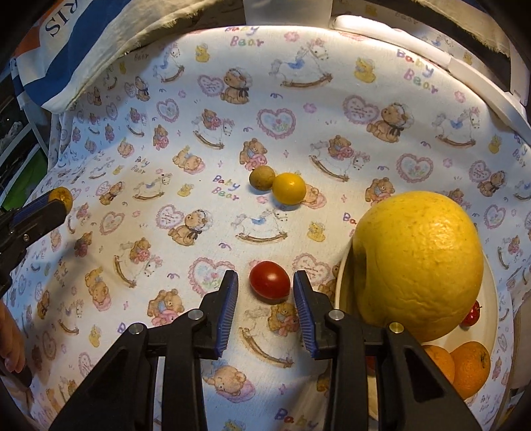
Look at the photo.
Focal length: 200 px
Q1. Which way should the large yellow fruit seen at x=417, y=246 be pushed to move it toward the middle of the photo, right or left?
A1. left

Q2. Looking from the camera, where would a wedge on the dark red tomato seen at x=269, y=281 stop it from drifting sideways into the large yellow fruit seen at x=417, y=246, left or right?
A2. right

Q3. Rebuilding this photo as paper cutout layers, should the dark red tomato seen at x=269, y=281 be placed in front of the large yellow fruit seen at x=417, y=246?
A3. no

